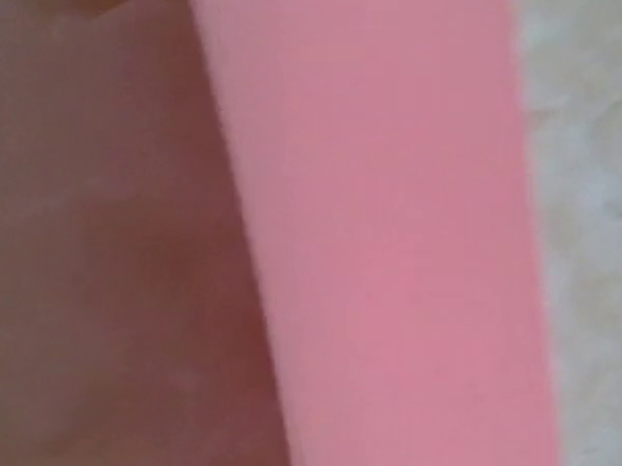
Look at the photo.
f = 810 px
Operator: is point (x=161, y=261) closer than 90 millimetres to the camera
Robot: no
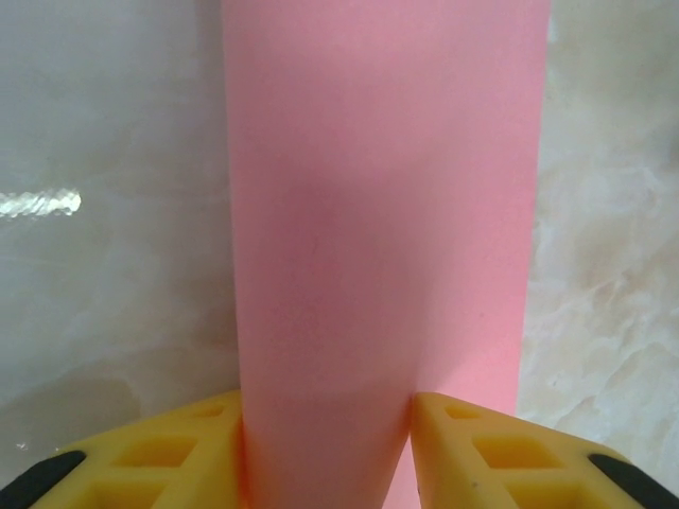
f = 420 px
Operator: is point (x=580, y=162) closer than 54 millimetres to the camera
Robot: no
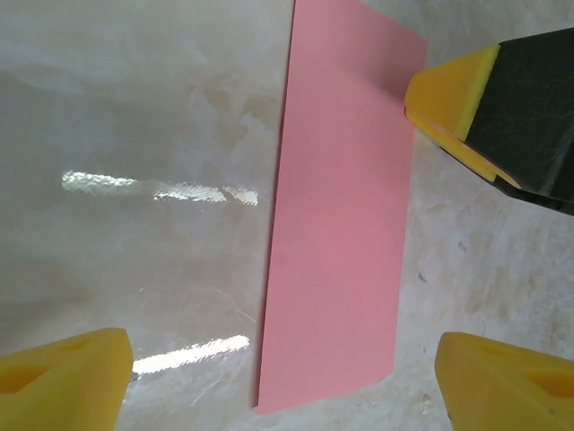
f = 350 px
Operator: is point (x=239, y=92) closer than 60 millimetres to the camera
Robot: no
